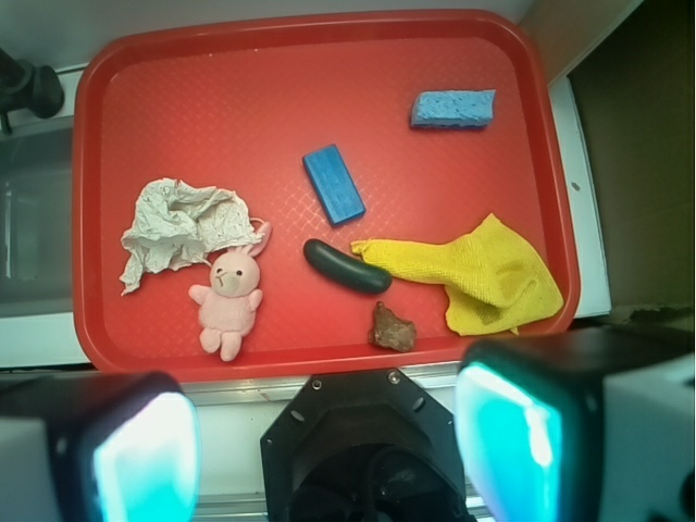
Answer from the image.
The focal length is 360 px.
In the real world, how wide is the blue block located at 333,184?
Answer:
3.1 cm
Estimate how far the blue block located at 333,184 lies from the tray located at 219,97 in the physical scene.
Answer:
13.0 cm
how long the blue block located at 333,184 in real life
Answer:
6.0 cm
